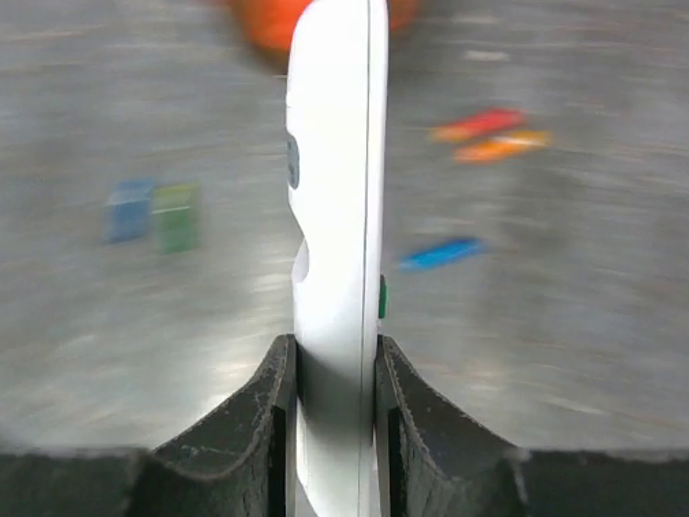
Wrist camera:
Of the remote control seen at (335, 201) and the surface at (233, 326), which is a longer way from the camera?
the surface at (233, 326)

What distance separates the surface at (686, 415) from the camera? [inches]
about 11.7 inches

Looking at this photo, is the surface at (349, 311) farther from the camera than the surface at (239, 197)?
no

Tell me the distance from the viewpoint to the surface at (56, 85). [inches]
about 14.2 inches

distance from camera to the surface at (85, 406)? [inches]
about 13.4 inches

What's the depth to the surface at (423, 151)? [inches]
about 12.8 inches

